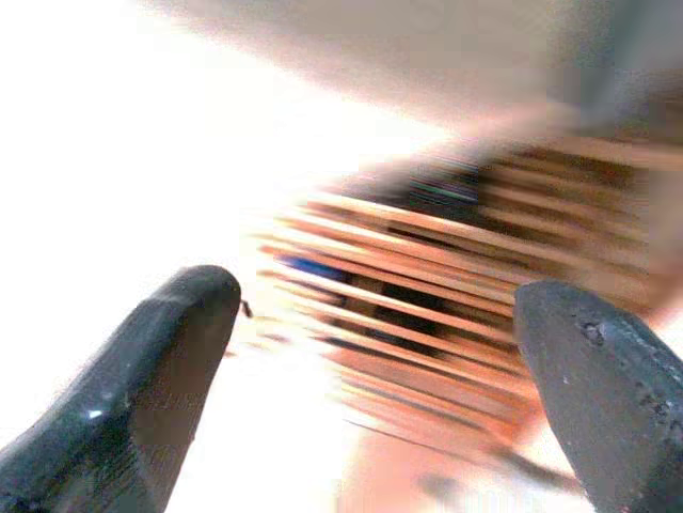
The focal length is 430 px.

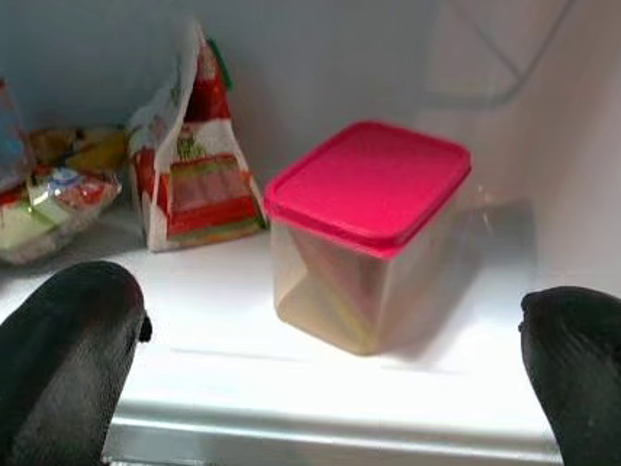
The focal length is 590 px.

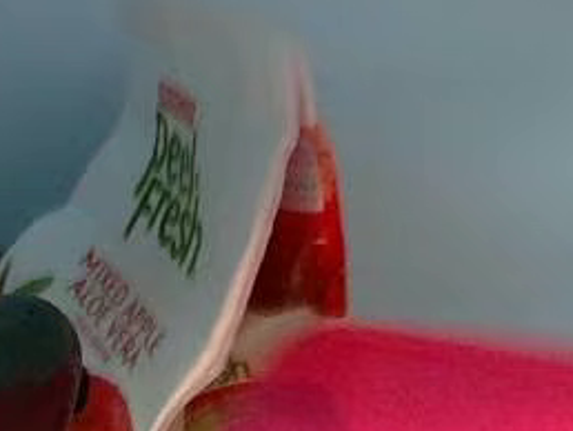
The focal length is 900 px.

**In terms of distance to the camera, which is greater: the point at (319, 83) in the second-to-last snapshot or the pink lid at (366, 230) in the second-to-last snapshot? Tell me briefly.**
It's the point at (319, 83) in the second-to-last snapshot.

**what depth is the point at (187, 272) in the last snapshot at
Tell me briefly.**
Approximately 147 mm.

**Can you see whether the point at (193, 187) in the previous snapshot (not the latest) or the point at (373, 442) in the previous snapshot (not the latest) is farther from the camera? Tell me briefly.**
The point at (193, 187) in the previous snapshot (not the latest) is farther.

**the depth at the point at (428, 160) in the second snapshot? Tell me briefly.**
Around 256 mm.

